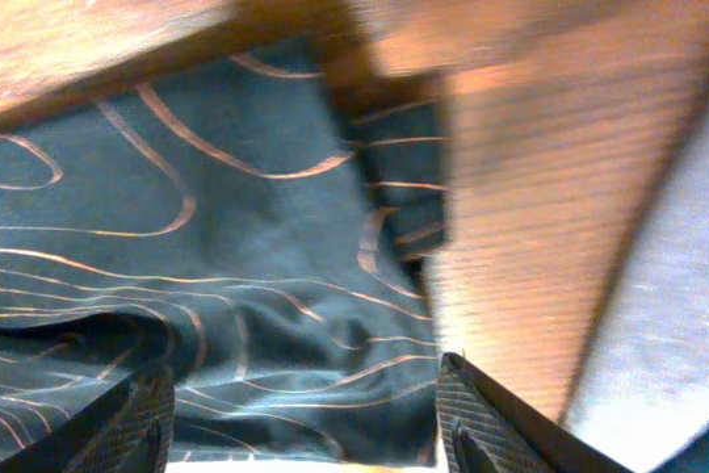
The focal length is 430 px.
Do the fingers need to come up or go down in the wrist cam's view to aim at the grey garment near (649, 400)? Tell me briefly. Down from the camera's view.
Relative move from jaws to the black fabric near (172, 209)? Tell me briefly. Looks like 3.1cm left, 3.4cm up and 2.4cm forward.
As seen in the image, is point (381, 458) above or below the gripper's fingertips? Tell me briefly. Point (381, 458) appears below the gripper's fingertips in the image.
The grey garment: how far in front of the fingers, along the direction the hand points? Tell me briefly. Approximately 3.8cm.
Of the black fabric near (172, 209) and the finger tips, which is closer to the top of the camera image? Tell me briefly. The black fabric near (172, 209) is nearer the top of the camera image than the finger tips.
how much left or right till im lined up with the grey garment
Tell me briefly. Best guess: 11.9cm right.
